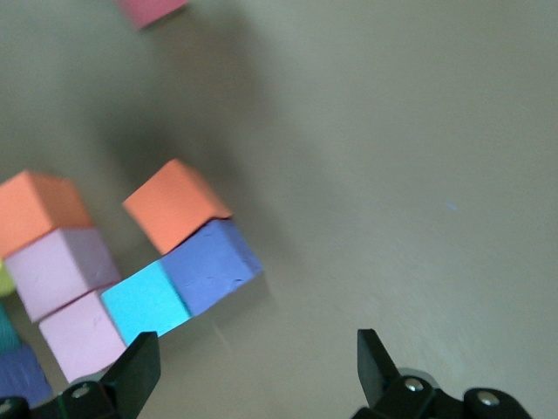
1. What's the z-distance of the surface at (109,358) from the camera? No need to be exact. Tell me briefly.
About 11 inches.
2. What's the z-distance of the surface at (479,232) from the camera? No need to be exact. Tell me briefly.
About 13 inches.
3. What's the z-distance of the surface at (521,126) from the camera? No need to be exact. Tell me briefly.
About 13 inches.
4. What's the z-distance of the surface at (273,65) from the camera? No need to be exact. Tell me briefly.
About 14 inches.
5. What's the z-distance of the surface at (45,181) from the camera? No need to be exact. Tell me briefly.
About 13 inches.
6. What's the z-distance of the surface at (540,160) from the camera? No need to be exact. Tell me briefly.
About 13 inches.
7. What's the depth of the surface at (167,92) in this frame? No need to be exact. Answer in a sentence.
The depth is 14 inches.
